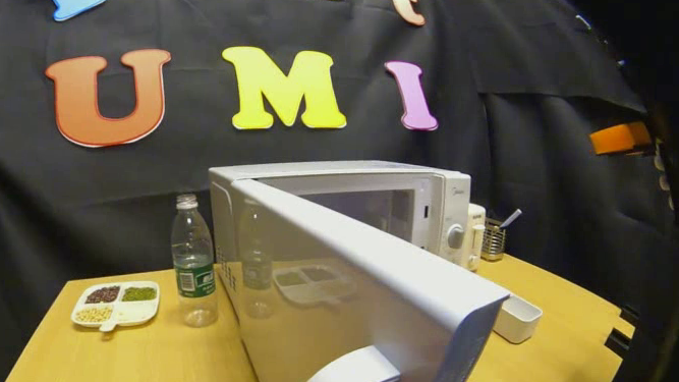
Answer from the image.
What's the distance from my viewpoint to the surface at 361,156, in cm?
98.8 centimeters
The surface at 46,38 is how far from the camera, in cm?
49.3 centimeters
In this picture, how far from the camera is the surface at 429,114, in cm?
114.1 centimeters
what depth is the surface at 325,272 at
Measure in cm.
16.7 centimeters
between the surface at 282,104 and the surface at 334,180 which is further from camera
The surface at 282,104
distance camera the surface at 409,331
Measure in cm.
10.8 centimeters
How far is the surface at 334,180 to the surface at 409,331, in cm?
32.3 centimeters
